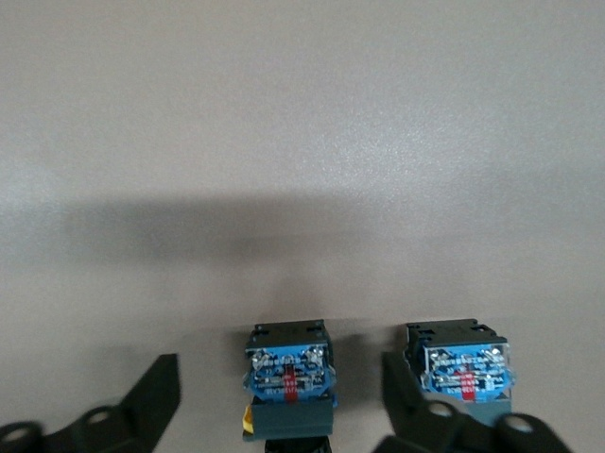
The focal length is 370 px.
Give me the range from the camera to the surface at (x=483, y=288). A rough figure will do. Tell me briefly. Around 0.16 m.
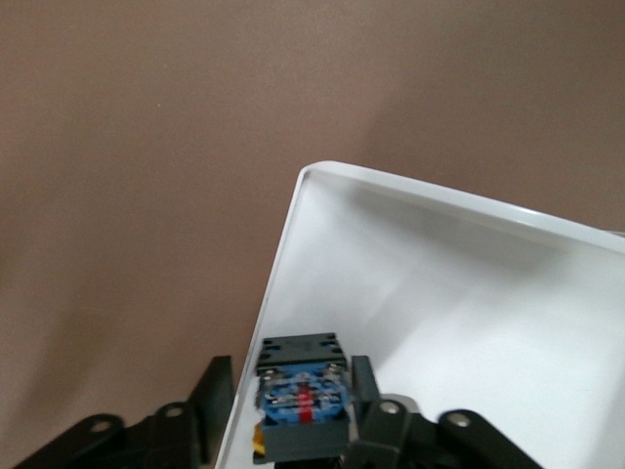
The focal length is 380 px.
Give me the range from the camera to the surface at (x=138, y=58). A rough figure will do. Tell me briefly. Around 0.28 m.
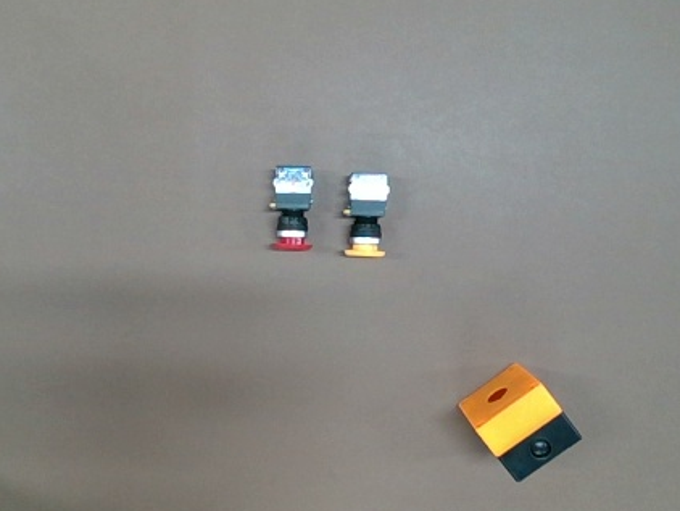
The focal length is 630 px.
Give me the range from the camera to the surface at (x=601, y=477). A rough figure will do. Tell me briefly. Around 0.64 m.
